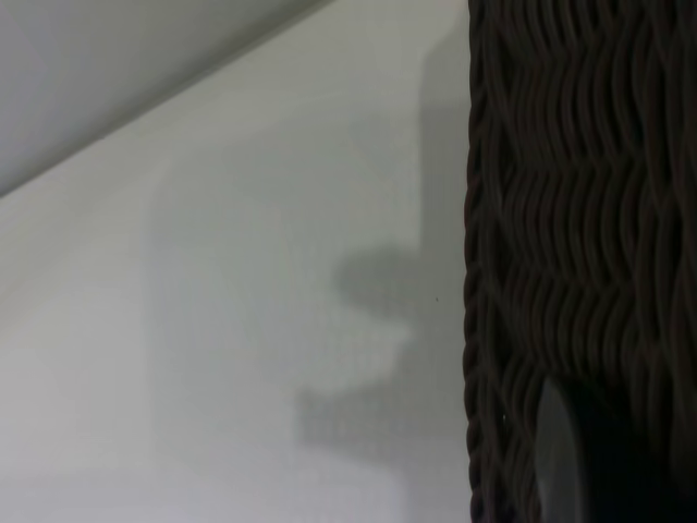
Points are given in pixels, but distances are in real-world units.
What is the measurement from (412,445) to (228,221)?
147 mm

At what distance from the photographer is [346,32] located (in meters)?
0.354

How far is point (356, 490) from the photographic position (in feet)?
1.067

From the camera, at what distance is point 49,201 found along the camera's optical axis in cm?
36.5

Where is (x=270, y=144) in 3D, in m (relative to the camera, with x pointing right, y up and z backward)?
(-0.045, 0.066, -0.352)

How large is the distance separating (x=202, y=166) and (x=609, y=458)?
0.297m

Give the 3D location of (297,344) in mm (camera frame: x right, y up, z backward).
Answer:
(-29, -38, -337)

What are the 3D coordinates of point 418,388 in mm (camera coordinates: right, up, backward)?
(31, -58, -327)

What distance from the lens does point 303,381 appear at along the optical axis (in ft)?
1.097

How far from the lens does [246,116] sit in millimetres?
356

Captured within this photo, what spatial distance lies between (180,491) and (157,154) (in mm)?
176

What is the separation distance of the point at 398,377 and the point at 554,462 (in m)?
0.218

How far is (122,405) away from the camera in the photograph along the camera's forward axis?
345 millimetres

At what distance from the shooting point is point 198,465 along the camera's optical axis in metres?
0.336

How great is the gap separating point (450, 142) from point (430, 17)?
6.7cm

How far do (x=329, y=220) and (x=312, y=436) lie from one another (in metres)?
0.109

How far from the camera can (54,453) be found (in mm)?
346

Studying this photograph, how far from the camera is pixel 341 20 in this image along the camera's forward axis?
1.165 ft
